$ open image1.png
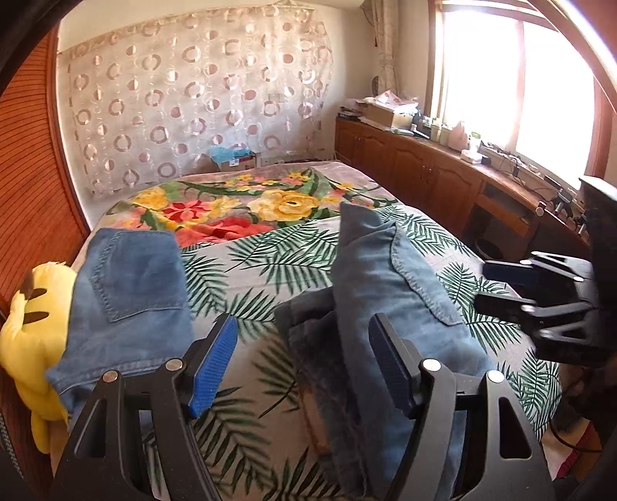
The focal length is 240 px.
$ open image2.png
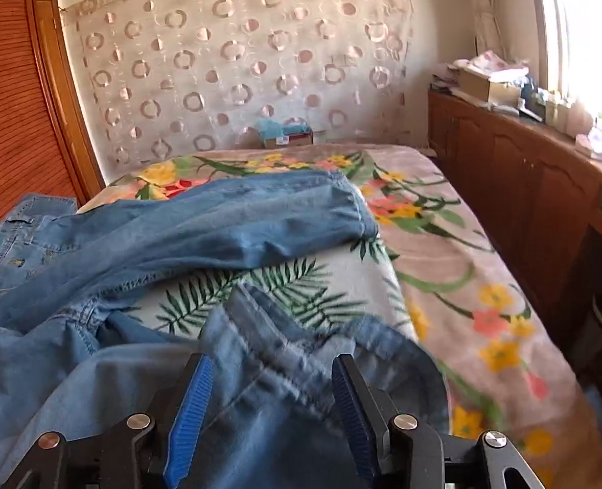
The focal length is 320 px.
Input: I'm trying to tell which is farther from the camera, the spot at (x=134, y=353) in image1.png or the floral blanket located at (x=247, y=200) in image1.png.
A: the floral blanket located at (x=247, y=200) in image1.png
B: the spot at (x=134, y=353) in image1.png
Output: A
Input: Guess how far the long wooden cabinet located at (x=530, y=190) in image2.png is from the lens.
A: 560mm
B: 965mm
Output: B
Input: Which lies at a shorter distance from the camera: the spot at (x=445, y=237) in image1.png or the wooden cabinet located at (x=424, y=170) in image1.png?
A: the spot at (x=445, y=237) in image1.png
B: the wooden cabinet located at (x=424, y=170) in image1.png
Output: A
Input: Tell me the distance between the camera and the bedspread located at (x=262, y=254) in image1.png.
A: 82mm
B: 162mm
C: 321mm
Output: C
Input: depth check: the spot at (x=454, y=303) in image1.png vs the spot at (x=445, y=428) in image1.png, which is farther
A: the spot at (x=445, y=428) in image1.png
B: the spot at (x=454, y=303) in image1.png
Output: B
